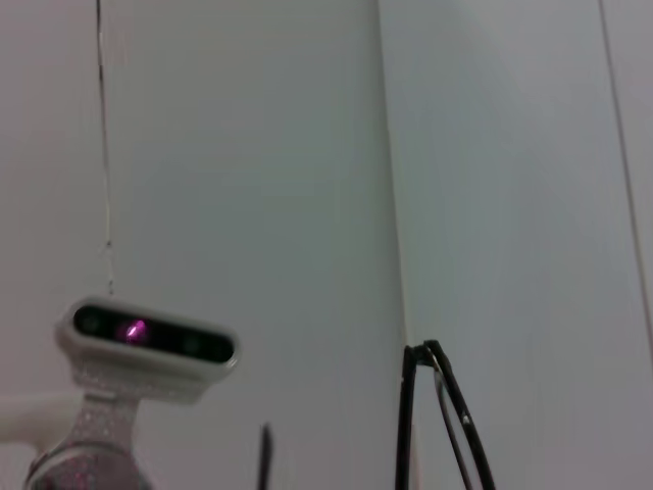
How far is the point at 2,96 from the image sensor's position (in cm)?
66.9

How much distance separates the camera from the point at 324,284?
0.80 m

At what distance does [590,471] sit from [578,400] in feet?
0.20

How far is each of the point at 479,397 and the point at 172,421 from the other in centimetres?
34.9

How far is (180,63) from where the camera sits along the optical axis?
0.73 metres

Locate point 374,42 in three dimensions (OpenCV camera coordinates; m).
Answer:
(0.055, -0.273, 0.829)

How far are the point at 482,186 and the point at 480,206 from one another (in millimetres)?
23

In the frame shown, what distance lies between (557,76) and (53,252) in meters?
0.55

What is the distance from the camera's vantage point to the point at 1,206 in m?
0.67

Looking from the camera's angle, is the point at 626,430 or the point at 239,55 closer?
the point at 626,430

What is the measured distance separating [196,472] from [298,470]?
0.406 feet

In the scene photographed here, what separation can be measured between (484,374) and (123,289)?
41.6cm

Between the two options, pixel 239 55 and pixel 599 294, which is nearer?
pixel 599 294

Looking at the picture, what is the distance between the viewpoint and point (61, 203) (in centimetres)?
68.6

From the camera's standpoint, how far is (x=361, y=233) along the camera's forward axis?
0.82 m

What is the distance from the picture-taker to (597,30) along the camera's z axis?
1.758 feet

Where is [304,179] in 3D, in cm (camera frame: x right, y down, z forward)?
(-3.7, -8.7, 79.9)

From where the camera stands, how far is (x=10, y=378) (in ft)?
2.14

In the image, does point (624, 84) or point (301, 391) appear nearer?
point (624, 84)

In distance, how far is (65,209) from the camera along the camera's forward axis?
2.253 ft

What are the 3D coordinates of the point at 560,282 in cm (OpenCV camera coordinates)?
(21.4, 3.4, 58.7)
